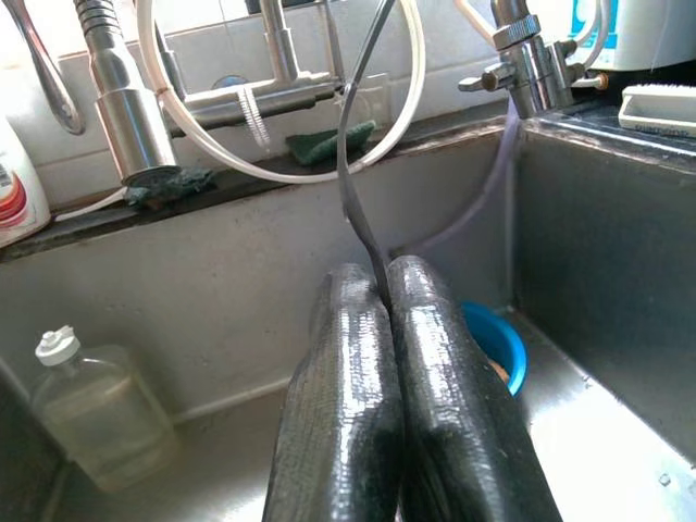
which nearer the spot at pixel (x=595, y=338) or the spot at pixel (x=678, y=423) ... the spot at pixel (x=678, y=423)
camera depth of the spot at pixel (x=73, y=89) ... 14.2in
depth of the spot at pixel (x=397, y=160) ... 15.5in
the spot at pixel (x=395, y=207) depth value ... 16.2in
the spot at pixel (x=364, y=101) depth (from camera) ... 15.7in
point-to-point distance the spot at pixel (x=395, y=207)–the spot at pixel (x=595, y=338) ... 8.3in
real distance the spot at pixel (x=397, y=160) to the spot at pixel (x=620, y=295) ... 8.4in
